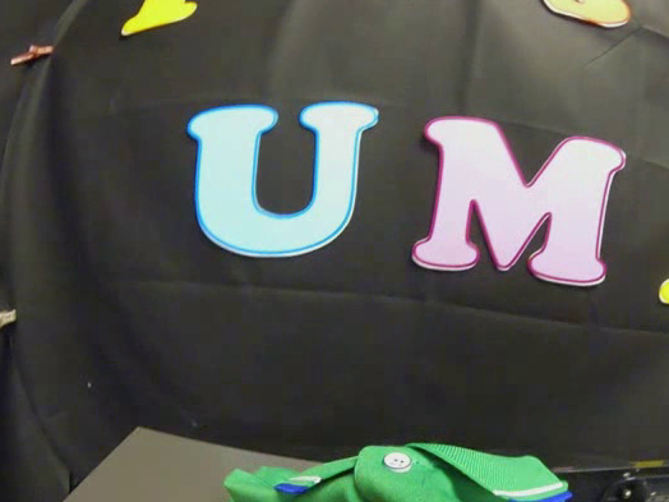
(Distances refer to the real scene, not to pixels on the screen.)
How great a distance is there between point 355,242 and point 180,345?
418 mm

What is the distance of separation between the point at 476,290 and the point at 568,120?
0.40 metres

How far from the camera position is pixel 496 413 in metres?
0.73

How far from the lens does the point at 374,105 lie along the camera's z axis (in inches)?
26.58

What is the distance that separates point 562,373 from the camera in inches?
27.33

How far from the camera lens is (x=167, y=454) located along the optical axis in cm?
33.1

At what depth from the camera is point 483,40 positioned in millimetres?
630

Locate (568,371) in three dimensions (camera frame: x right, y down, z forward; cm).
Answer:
(45.6, 25.3, 69.1)

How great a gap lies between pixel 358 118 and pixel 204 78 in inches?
11.78

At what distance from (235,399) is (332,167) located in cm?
54.3

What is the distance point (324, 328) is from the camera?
0.75m

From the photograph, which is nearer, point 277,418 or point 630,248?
point 630,248

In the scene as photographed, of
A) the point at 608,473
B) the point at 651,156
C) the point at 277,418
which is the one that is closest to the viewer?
the point at 608,473

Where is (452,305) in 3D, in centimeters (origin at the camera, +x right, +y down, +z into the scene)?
(20.8, 10.8, 71.5)

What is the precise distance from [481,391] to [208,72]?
0.87m

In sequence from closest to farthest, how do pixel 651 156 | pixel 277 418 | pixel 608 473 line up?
pixel 608 473 < pixel 651 156 < pixel 277 418

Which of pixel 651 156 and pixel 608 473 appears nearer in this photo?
pixel 608 473

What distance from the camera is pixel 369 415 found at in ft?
2.50

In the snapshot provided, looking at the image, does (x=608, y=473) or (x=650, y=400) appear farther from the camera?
(x=650, y=400)

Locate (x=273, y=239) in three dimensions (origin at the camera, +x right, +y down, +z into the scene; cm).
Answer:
(-10.5, -2.6, 72.5)

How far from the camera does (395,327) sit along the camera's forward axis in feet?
2.41

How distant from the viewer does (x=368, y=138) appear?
2.256 ft

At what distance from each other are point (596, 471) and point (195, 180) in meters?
0.77
